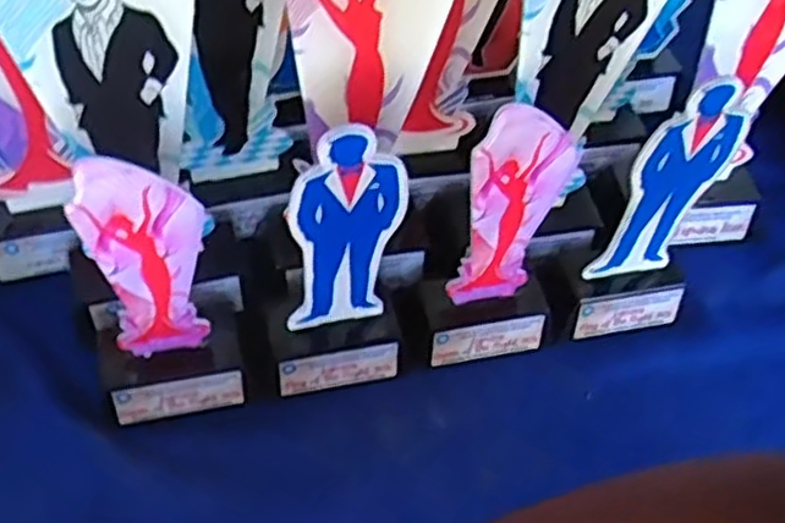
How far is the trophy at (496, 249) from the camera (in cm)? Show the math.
Opposite edges: (523, 105), (470, 362)
Real span ≈ 16.5 cm
Span in pixels = √((523 − 470)² + (362 − 105)²) = 262 px
Focal length ≈ 810 px
Distance from the camera = focal length × real span / span in pixels = 810 × 16.5 / 262 = 51.0 cm
